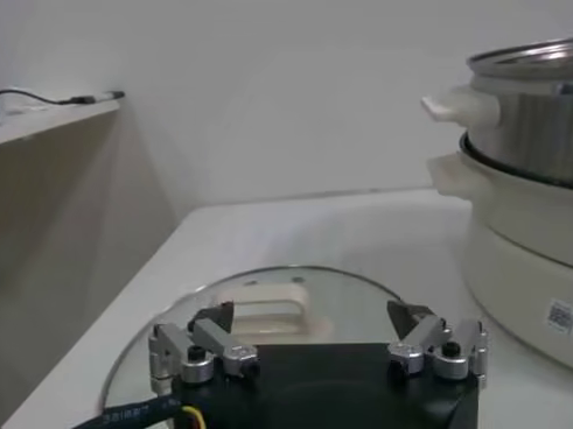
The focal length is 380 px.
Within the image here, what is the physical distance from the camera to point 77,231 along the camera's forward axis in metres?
0.774

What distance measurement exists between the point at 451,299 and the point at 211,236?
355 mm

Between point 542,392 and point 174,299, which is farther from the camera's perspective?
point 174,299

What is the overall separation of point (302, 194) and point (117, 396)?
44.6cm

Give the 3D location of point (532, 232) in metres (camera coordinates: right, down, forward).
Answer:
(0.177, 0.013, 0.271)

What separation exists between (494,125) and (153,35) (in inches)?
21.22

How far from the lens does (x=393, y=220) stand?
554 mm

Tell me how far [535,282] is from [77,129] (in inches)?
28.37

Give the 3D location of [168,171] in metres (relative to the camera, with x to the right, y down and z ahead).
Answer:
(-0.214, -0.077, 0.701)

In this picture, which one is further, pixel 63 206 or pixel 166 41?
pixel 63 206

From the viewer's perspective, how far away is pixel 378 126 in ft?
2.033

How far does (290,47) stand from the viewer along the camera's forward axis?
589mm

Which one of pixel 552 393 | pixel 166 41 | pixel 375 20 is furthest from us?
pixel 166 41

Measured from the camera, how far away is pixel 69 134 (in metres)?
0.694

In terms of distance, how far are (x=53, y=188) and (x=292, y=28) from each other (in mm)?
539

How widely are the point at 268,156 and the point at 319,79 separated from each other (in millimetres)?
152

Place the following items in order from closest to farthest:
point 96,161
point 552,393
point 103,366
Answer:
point 552,393 → point 103,366 → point 96,161

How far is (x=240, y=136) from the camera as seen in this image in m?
0.659

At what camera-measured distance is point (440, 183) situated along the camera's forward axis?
1.070 feet

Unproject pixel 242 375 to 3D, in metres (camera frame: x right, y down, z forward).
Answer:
(-0.017, 0.063, 0.149)

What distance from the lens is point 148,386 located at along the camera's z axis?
0.328 meters

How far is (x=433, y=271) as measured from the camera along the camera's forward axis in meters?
0.428

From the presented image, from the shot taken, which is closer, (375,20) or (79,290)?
(375,20)
